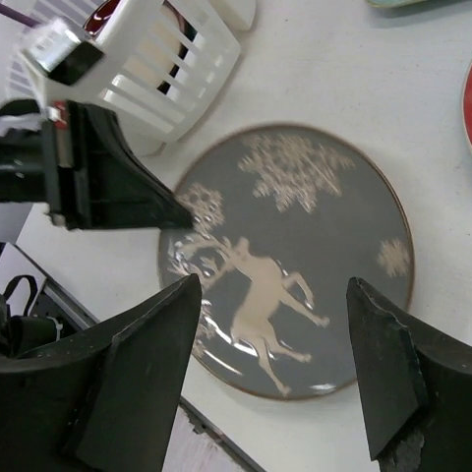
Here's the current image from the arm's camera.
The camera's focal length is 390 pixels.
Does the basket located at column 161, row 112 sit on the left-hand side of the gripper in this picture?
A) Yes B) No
A) Yes
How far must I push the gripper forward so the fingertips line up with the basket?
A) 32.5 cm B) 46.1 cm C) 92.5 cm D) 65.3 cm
A) 32.5 cm
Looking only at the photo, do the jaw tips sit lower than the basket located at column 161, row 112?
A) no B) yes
B) yes
